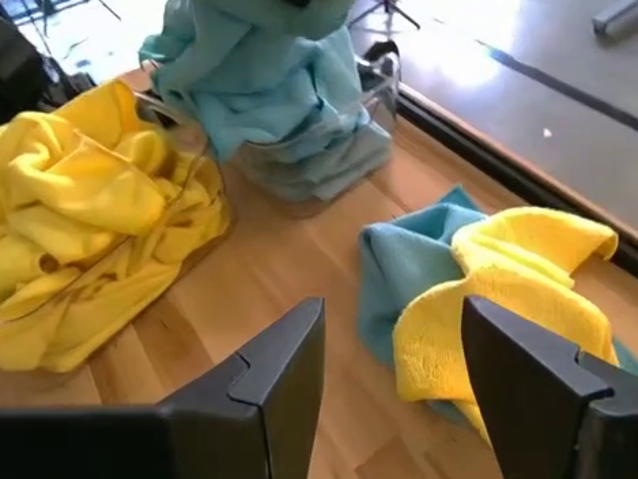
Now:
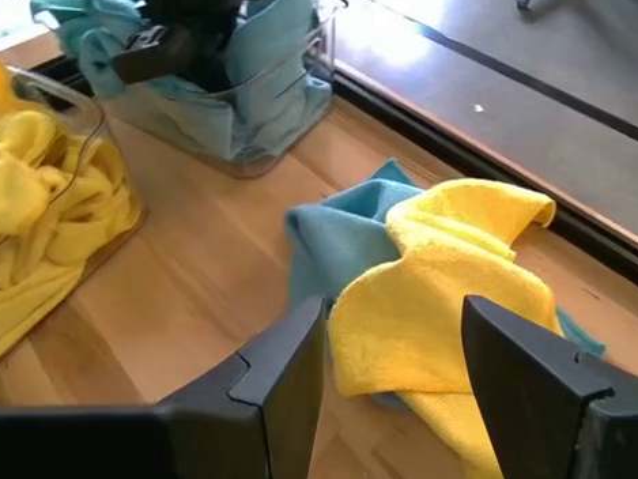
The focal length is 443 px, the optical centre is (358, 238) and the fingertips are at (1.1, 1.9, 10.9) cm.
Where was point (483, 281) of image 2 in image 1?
[540, 304]
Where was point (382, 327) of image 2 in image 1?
[443, 339]
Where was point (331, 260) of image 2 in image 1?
[399, 276]
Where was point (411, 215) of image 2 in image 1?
[475, 239]
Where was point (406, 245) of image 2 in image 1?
[469, 266]
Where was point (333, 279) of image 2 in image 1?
[401, 294]
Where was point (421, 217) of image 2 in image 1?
[484, 241]
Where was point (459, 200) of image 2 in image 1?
[521, 227]
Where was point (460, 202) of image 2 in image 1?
[522, 229]
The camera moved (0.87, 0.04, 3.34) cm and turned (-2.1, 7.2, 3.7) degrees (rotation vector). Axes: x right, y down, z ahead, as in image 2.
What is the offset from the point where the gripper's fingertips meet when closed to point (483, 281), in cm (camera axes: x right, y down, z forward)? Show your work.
Same point in image 1: (540, 304)
Lens distortion: small
With the camera's turn undone = (540, 304) rotated by (2.1, -7.2, -3.7) degrees = (480, 275)
Shift in y = 275 − 281 = -6 px, too small to triangulate
Depth ≈ 27.1 cm
Right of the camera = (x − centre x) × depth / focal length = (483 − 358) × 27.1 / 443 = 7.6 cm
Down from the camera = (y − centre y) × depth / focal length = (281 − 238) × 27.1 / 443 = 2.6 cm
From the fingertips = (right, down, depth) − fingertips = (7.6, 2.6, 27.1) − (1.1, 1.9, 10.9) = (6.5, 0.7, 16.2) cm
Would closing now pinch that exact spot? no
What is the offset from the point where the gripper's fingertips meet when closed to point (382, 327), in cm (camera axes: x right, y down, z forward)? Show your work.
Same point in image 1: (443, 339)
Lens distortion: small
With the camera's turn undone = (443, 339) rotated by (2.1, -7.2, -3.7) degrees = (392, 317)
Shift in x = 392 − 382 = 10 px
Pixels from centre = 392 − 358 = 34 px
Depth = (focal length × move right − pixels from centre × move ahead) / shift = (443 × 0.87 − 34 × 3.34) / 10 = (385.41 − 113.56) / 10 = 271.85 / 10 = 27.2 cm
Right of the camera = (x − centre x) × depth / focal length = (382 − 358) × 27.2 / 443 = 1.5 cm
Down from the camera = (y − centre y) × depth / focal length = (327 − 238) × 27.2 / 443 = 5.5 cm
From the fingertips = (right, down, depth) − fingertips = (1.5, 5.5, 27.2) − (1.1, 1.9, 10.9) = (0.4, 3.6, 16.3) cm
Would closing now pinch that exact spot? no
